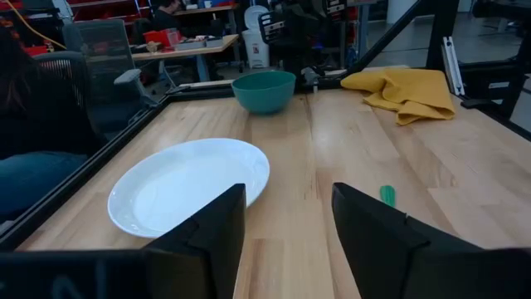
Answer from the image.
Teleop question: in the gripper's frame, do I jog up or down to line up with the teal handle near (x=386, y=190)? down
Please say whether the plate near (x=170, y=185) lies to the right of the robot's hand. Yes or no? No.
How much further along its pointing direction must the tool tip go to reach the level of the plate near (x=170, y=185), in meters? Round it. 0.28
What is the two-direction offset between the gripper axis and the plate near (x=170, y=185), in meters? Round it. 0.16 to the left / 0.13 down
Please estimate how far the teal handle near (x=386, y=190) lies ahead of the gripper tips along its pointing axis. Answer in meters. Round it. 0.22
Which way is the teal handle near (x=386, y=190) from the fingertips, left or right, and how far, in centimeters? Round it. 15 to the right
